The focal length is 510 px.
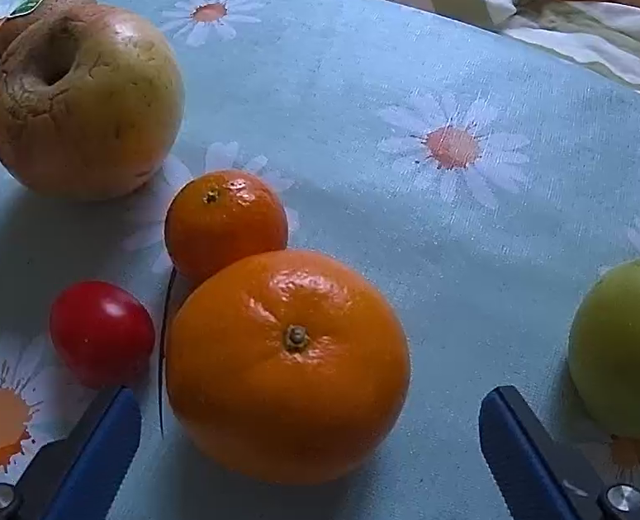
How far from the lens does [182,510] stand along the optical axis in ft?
0.41

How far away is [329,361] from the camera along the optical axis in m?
0.10

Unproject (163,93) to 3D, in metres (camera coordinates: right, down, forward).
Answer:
(-0.049, -0.053, 0.149)

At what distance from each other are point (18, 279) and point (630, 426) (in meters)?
0.21

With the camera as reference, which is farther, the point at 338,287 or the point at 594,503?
the point at 338,287

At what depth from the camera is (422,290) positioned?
0.16 meters

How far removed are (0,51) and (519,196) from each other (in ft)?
0.80

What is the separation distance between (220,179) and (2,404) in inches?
4.11

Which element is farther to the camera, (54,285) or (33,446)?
(54,285)

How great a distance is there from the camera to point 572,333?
0.14m

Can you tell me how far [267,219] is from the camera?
143 millimetres

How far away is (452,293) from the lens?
160mm

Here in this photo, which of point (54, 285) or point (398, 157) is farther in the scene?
point (398, 157)

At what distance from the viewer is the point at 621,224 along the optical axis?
6.80 inches

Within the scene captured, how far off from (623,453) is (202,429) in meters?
0.13

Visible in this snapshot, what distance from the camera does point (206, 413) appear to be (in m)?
0.10

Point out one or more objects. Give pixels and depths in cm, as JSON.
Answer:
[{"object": "small tangerine", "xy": [225, 225], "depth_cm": 13.8}, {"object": "pale blue daisy-print cloth", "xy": [471, 275], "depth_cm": 16.3}, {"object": "cherry tomato", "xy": [101, 333], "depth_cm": 12.8}]

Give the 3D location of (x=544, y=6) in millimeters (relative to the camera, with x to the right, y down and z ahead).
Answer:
(310, -347, 584)
